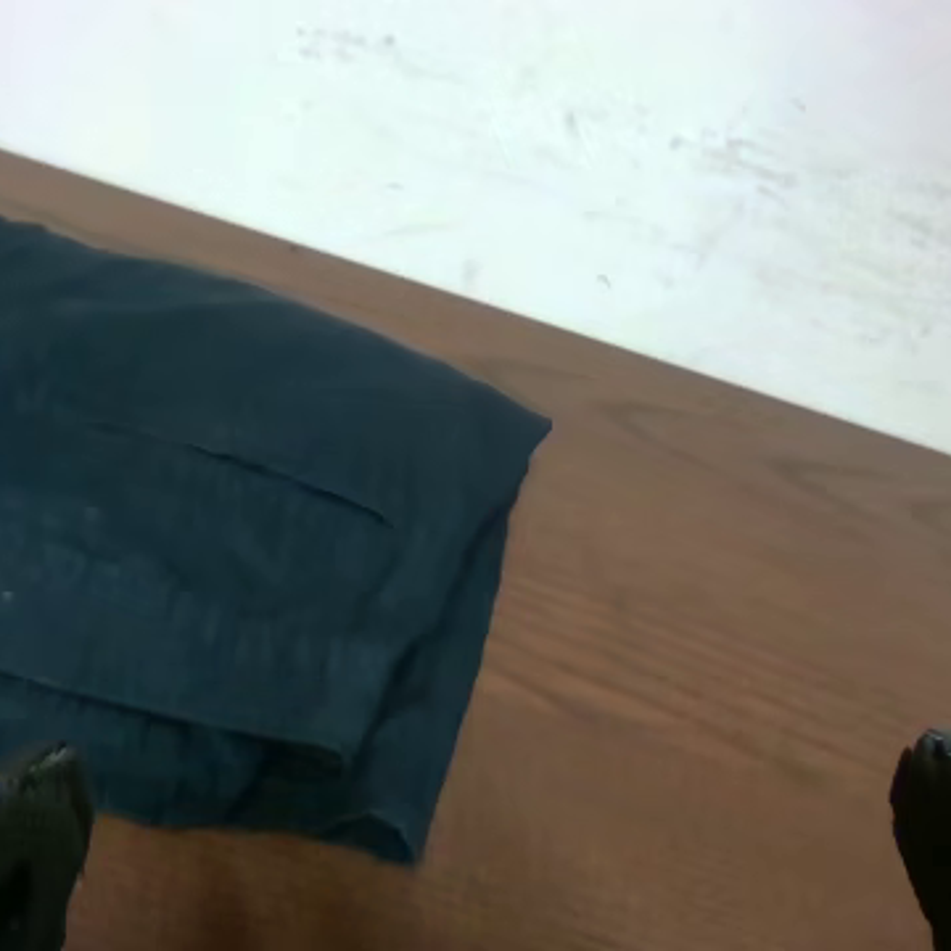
Is the black garment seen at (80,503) positioned to the left or right of the gripper in this frame? Left.
what's the forward distance to the black garment from the fingertips along the gripper's pointing direction
I need it in meters. No need to be exact. 0.17 m.
